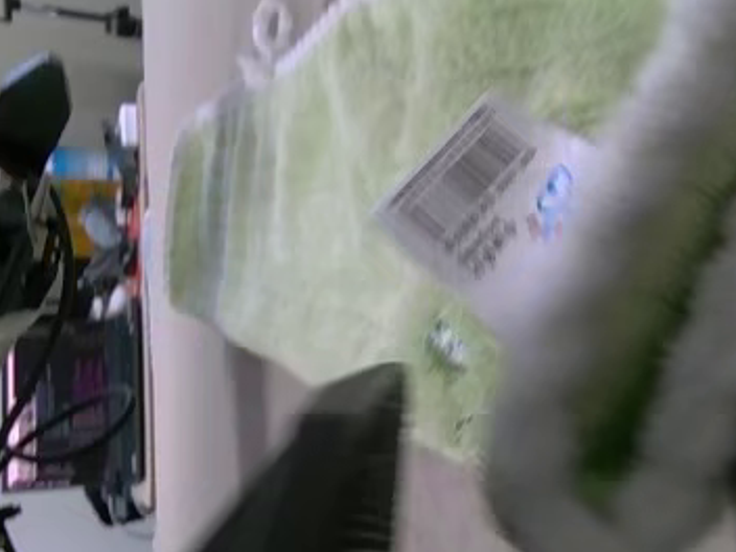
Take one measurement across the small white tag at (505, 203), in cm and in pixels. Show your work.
Physical size ≈ 3.2 cm
Edges: (437, 278), (569, 134)
Size in the image = √((569 − 437)² + (278 − 134)²) = 195 px
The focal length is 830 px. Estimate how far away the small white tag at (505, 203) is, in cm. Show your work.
Distance from the camera = focal length × physical size / size in the image = 830 × 3.2 / 195 = 13.6 cm
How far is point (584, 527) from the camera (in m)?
0.079
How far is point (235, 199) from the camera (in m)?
0.319
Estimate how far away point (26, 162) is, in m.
0.364
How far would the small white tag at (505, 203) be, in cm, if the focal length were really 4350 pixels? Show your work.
Distance from the camera = focal length × physical size / size in the image = 4350 × 3.2 / 195 = 71.4 cm
